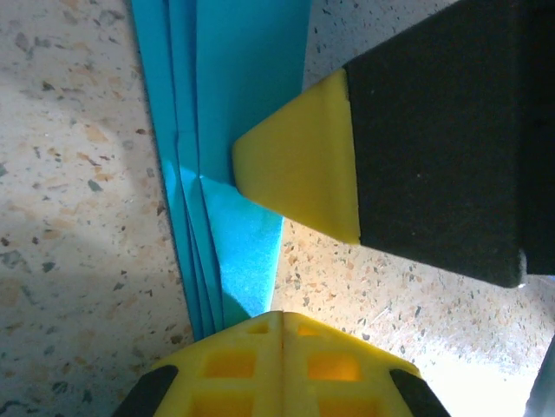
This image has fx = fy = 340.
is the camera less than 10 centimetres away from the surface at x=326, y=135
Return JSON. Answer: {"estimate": true}
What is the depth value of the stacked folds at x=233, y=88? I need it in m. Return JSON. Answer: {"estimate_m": 0.098}
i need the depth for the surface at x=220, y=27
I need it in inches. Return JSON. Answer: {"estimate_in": 3.8}
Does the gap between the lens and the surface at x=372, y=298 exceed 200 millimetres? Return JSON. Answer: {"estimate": false}
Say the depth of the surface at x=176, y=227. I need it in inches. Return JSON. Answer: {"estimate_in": 3.3}
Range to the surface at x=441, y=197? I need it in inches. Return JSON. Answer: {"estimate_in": 2.5}
